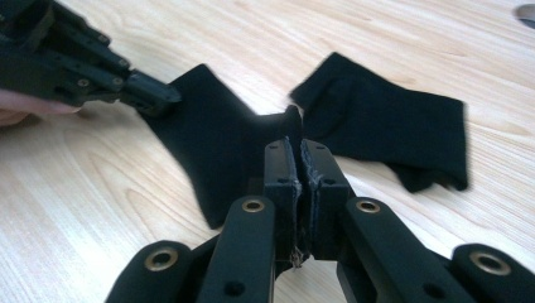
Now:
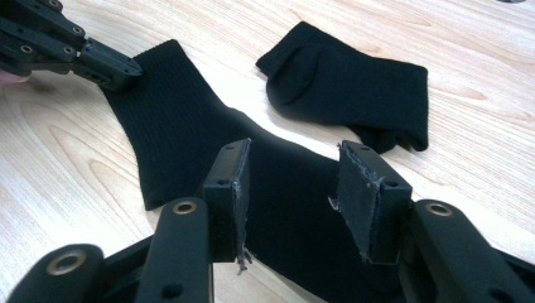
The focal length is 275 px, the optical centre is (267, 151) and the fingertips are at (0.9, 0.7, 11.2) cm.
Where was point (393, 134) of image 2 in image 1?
[431, 172]
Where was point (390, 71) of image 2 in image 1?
[425, 104]
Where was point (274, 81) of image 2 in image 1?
[308, 113]
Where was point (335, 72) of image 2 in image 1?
[369, 106]
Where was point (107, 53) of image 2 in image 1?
[151, 83]
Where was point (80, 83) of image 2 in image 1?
[121, 111]
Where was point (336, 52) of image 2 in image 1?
[369, 84]
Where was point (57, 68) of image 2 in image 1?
[107, 98]
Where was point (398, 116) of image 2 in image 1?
[437, 154]
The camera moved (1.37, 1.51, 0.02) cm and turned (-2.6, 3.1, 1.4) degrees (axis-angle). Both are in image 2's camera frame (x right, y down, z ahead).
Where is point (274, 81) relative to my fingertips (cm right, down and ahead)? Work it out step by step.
Match in image 1: (308, 113)
Lens distortion: small
Without the rotation = (308, 113) rotated by (2.6, -3.1, -1.4) degrees = (292, 100)
Disparity in y = 100 − 81 = 19 px
Pixels from centre = 100 − 151 = -51 px
Depth = (focal length × move down − pixels from centre × move ahead) ÷ disparity = (275 × 1.51 − (-51) × 0.02) ÷ 19 = (415.25 − (-1.02)) ÷ 19 = 416.27 ÷ 19 = 21.9 cm
Right of the camera = (x − centre x) × depth ÷ focal length = (274 − 267) × 21.9 ÷ 275 = 0.6 cm
Down from the camera = (y − centre y) × depth ÷ focal length = (81 − 151) × 21.9 ÷ 275 = -5.6 cm
From the fingertips = (right, down, depth) − fingertips = (0.6, -5.6, 21.9) − (0.9, 0.7, 11.2) = (-0.3, -6.3, 10.7) cm
Would the fingertips close on that exact spot? no
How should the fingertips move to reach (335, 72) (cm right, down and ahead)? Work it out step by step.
Match in image 1: (369, 106)
Lens distortion: small
Without the rotation = (369, 106) rotated by (2.6, -3.1, -1.4) degrees = (352, 92)
Disparity in y = 92 − 72 = 20 px
Pixels from centre = 92 − 151 = -59 px
Depth = (focal length × move down − pixels from centre × move ahead) ÷ disparity = (275 × 1.51 − (-59) × 0.02) ÷ 20 = (415.25 − (-1.18)) ÷ 20 = 416.43 ÷ 20 = 20.8 cm
Right of the camera = (x − centre x) × depth ÷ focal length = (335 − 267) × 20.8 ÷ 275 = 5.1 cm
Down from the camera = (y − centre y) × depth ÷ focal length = (72 − 151) × 20.8 ÷ 275 = -6.0 cm
From the fingertips = (right, down, depth) − fingertips = (5.1, -6.0, 20.8) − (0.9, 0.7, 11.2) = (4.2, -6.7, 9.6) cm
Would the fingertips close on that exact spot? no
